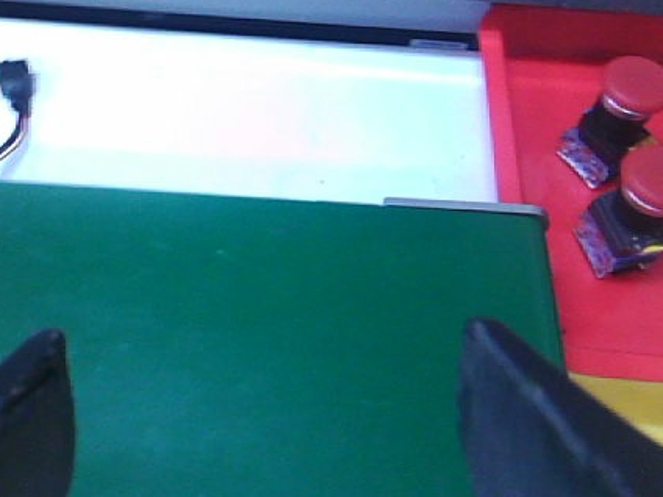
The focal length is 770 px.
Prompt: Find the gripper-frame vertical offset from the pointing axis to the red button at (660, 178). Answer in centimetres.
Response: Go 6.2 centimeters down.

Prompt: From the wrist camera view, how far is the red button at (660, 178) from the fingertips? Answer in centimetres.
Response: 31.7 centimeters away.

